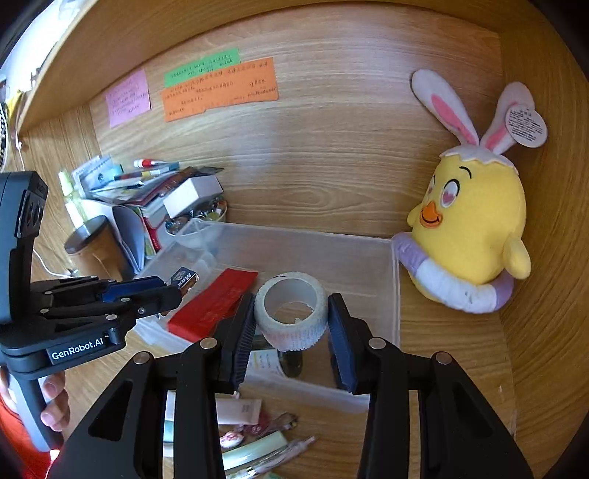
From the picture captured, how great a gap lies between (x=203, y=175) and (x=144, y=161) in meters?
0.158

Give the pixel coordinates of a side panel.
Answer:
(545, 258)

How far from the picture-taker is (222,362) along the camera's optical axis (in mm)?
70

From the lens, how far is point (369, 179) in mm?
301

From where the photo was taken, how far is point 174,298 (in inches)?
6.09

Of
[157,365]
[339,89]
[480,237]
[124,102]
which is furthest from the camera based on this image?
[124,102]

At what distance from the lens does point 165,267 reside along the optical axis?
9.59 inches

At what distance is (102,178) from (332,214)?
1.592 feet

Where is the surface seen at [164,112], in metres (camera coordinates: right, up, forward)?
(-0.220, 0.230, 0.303)

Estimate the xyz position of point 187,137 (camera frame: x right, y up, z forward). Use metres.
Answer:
(-0.175, 0.181, 0.328)

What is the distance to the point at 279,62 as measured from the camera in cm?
22.6

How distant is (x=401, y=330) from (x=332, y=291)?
0.096m

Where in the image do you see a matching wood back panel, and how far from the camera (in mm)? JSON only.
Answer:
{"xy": [331, 122], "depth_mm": 266}

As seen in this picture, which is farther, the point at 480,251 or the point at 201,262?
the point at 201,262

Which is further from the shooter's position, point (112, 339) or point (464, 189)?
point (464, 189)

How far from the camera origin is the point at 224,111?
287 mm

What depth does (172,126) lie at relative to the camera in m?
0.319

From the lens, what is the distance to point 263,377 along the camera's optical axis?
12.8 centimetres

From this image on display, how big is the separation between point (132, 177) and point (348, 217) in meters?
0.378
